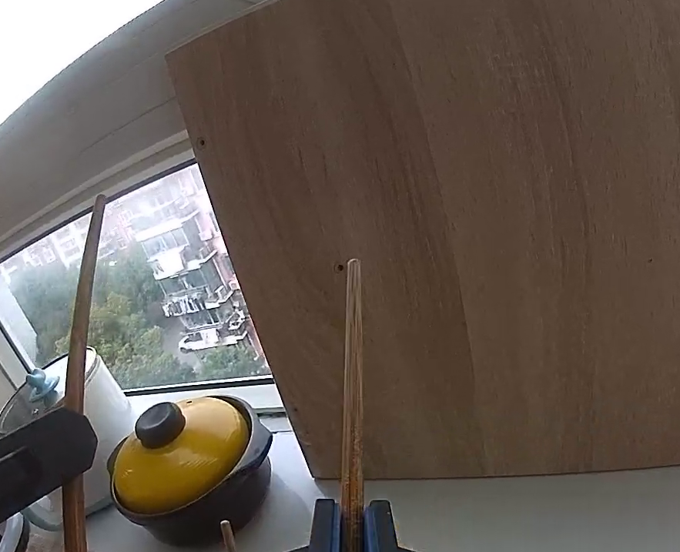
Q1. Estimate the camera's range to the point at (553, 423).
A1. 340 millimeters

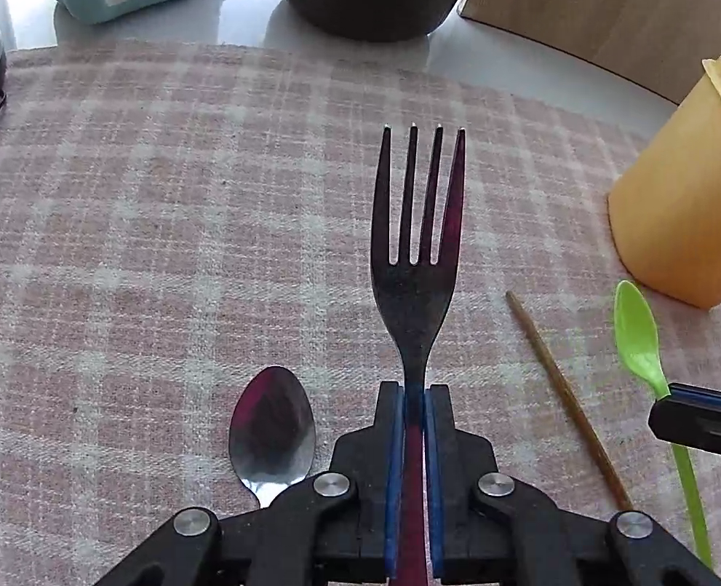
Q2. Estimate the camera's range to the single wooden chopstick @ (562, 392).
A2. 212 millimeters

